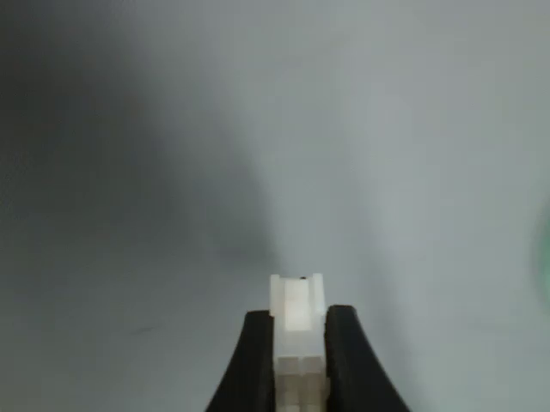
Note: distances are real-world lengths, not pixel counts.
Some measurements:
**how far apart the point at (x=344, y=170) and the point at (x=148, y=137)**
Estimated: 5.3 centimetres.

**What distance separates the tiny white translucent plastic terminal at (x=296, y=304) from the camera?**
About 11.1 centimetres from the camera.

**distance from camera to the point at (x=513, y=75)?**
14.1 centimetres from the camera.

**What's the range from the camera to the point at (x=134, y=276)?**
Looks like 14.6 centimetres.

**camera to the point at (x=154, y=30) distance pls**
It's 12.0 centimetres away.

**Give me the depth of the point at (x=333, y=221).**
Looks like 15.1 centimetres.

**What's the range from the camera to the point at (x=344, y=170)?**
Roughly 14.4 centimetres.

